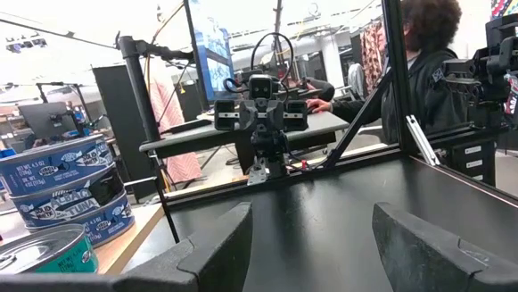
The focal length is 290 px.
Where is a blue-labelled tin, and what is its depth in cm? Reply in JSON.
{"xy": [50, 165], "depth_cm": 23.6}
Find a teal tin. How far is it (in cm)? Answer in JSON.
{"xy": [54, 250], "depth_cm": 20.2}
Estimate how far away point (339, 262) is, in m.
0.404
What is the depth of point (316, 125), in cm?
114.7
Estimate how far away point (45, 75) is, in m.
3.854
